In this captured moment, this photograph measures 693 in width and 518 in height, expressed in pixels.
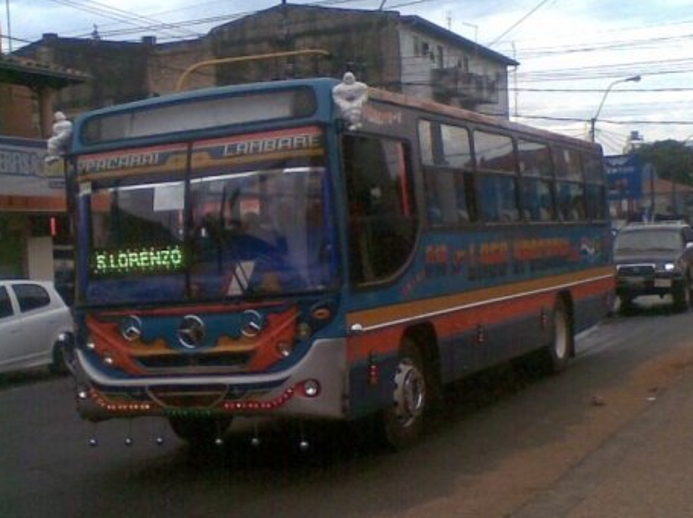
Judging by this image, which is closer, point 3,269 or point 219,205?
point 219,205

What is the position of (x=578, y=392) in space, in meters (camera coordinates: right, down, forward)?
(2.77, 1.60, 14.24)

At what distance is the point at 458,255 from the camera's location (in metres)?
12.0

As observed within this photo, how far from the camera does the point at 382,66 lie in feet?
177

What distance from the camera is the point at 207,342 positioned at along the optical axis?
9.39 metres

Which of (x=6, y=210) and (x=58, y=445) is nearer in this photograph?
(x=58, y=445)

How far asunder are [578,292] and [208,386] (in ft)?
28.8

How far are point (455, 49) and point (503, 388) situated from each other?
155ft

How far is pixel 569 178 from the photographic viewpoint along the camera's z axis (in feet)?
55.1

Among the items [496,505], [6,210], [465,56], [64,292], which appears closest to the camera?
[496,505]

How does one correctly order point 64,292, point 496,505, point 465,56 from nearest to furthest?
point 496,505
point 64,292
point 465,56

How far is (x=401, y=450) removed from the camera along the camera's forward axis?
10769 mm

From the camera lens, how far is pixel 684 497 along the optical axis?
8.04m

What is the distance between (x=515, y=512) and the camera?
8151mm

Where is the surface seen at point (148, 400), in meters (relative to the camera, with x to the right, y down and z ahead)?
(-1.60, 1.14, 9.58)

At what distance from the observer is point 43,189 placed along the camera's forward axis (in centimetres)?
2964

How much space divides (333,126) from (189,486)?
124 inches

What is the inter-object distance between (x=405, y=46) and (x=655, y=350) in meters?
37.8

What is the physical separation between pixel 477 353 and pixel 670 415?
85.8 inches

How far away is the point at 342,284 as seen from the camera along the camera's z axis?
926 centimetres

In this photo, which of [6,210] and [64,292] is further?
[6,210]

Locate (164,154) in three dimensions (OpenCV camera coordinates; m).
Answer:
(-1.49, -0.86, 9.78)

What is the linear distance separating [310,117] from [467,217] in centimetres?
349
